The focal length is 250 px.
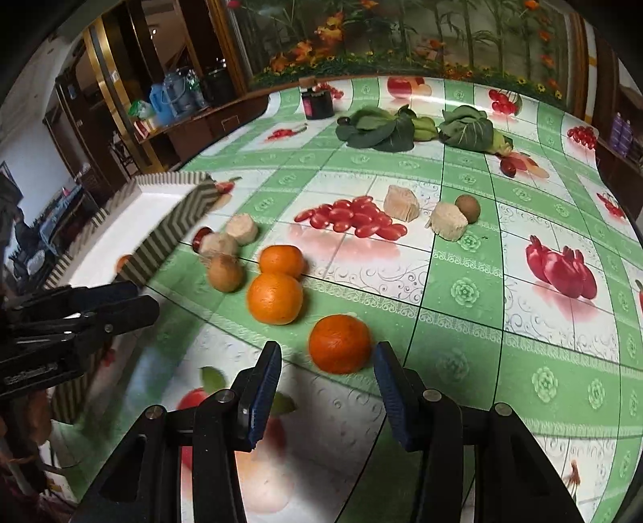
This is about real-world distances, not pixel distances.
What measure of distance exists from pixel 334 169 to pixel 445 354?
0.735ft

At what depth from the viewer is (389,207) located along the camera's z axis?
193 millimetres

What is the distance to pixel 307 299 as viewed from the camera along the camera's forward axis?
0.165 m

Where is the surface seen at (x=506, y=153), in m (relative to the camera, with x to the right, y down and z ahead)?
(0.246, -0.178, 0.229)

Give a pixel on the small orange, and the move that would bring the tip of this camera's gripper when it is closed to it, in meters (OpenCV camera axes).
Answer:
(339, 344), offset (0.006, -0.010, -0.016)

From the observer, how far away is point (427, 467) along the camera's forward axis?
0.045 meters

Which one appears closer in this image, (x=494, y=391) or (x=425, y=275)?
(x=494, y=391)

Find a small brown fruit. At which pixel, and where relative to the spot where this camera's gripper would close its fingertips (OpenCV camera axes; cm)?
(468, 208), offset (11.4, -9.9, 3.7)

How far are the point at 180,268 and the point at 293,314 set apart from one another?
0.143 metres

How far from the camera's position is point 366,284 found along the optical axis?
0.536 feet

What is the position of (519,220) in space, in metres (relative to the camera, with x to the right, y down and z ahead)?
(0.184, -0.062, 0.174)

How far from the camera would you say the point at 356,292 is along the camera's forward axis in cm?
16.1

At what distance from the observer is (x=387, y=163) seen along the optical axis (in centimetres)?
25.3

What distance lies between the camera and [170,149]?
155.8 cm

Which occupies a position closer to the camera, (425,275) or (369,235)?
(425,275)

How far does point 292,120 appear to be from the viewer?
42.9 centimetres

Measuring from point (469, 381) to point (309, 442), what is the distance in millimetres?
93

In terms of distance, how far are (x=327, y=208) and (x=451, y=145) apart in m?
0.214

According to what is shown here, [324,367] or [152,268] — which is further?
[152,268]
